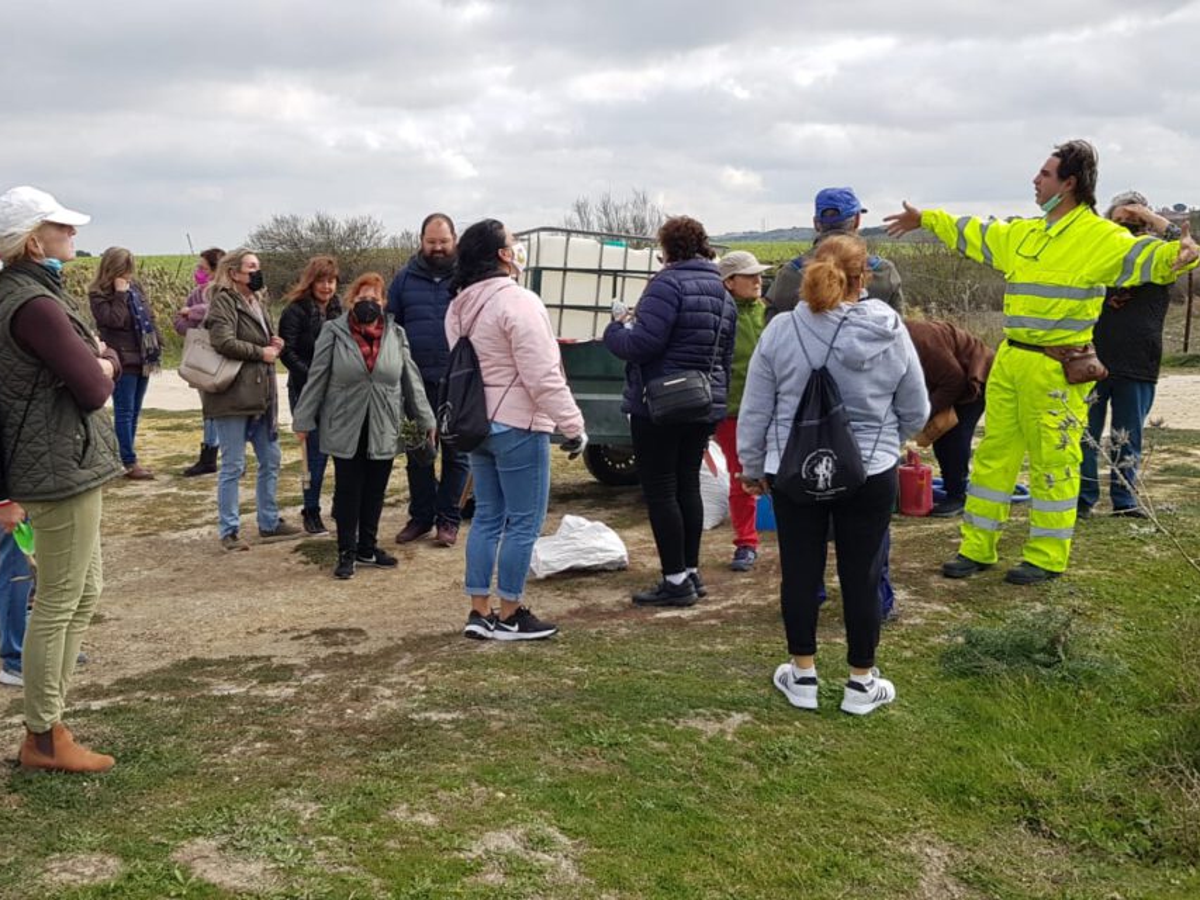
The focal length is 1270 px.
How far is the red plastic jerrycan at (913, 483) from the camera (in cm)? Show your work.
Edge pixels: (915, 449), (915, 517)
Actual size ≈ 40.3 cm
Size in the image = 517 − 449 = 68 px
Distance = focal length × actual size ÷ size in the image = 1270 × 40.3 ÷ 68 = 752.7 cm
